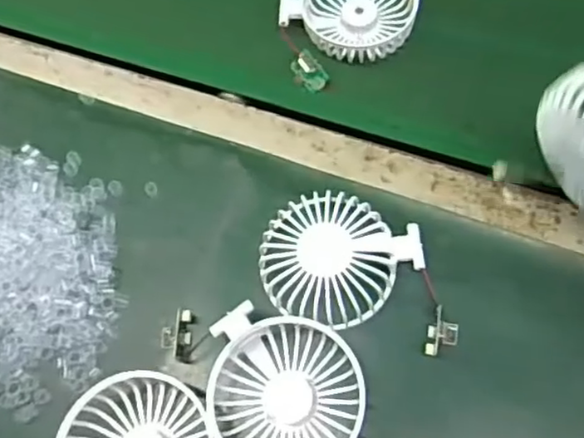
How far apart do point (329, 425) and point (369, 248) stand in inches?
4.25

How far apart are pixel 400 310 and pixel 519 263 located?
0.084 metres

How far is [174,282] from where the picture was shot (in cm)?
43.4

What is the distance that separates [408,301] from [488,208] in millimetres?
87

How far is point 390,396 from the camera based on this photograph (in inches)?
15.98

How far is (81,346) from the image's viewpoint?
423 millimetres

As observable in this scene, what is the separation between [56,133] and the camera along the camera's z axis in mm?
482

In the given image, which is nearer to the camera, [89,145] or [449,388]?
[449,388]

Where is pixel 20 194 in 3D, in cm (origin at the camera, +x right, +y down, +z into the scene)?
(-19.0, -1.9, 45.6)

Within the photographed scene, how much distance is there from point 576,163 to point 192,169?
0.844 feet

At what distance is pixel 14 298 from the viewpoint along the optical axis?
0.431 metres

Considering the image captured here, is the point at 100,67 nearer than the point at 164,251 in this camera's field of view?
No

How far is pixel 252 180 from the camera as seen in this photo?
17.72 inches

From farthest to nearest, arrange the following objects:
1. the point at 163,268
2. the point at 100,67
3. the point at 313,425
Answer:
the point at 100,67
the point at 163,268
the point at 313,425

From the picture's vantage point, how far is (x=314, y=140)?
1.524ft

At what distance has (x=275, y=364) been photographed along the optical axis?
40.7cm

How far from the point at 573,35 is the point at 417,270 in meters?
0.402

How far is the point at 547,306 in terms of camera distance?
0.408 meters

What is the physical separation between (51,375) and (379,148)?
10.48 inches

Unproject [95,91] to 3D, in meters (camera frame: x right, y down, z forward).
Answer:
(-0.153, -0.101, 0.498)

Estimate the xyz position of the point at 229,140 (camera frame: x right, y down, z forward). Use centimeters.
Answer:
(-4.5, -5.9, 46.5)

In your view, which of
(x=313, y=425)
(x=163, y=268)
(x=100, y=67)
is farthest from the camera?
(x=100, y=67)
